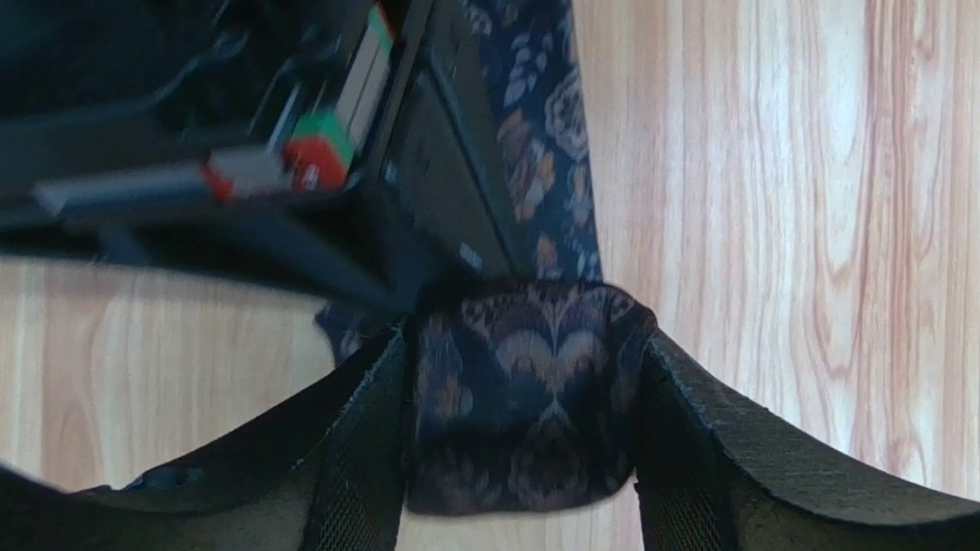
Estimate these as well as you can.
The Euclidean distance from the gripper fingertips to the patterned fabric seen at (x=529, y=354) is 0.023 meters.
